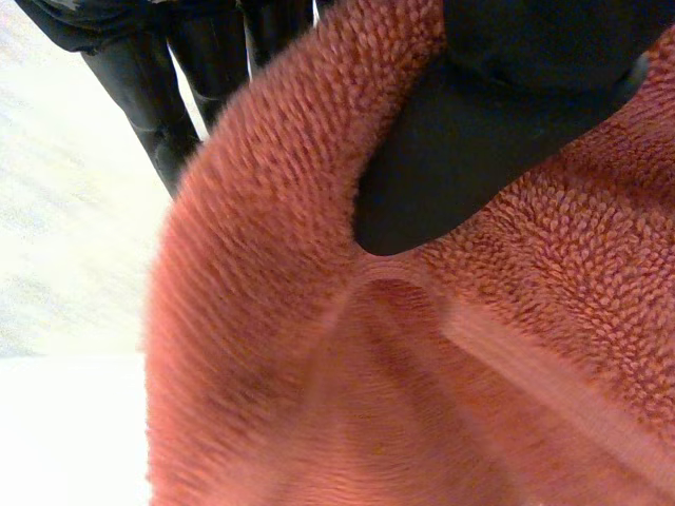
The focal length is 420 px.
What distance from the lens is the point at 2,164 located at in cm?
48.8

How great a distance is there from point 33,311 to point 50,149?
20.3 centimetres

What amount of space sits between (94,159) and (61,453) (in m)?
0.360

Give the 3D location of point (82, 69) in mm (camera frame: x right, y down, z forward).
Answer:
(-322, -237, 517)

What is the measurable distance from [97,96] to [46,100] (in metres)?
0.056

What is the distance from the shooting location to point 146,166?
0.558 m

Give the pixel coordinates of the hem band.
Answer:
(548, 369)

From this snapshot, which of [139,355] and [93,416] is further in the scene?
[139,355]

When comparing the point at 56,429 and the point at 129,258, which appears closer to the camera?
the point at 56,429

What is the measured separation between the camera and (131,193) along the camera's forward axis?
552mm

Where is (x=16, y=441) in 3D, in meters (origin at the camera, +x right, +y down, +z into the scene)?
(-0.266, 0.153, 0.340)

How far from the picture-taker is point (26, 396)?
1.390 ft

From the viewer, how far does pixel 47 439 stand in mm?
348

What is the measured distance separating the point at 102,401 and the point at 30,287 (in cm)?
19.3

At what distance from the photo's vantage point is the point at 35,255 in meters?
0.509

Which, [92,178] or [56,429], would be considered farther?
[92,178]

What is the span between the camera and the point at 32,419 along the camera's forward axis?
379 mm

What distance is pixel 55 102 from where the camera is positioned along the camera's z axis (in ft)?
1.661
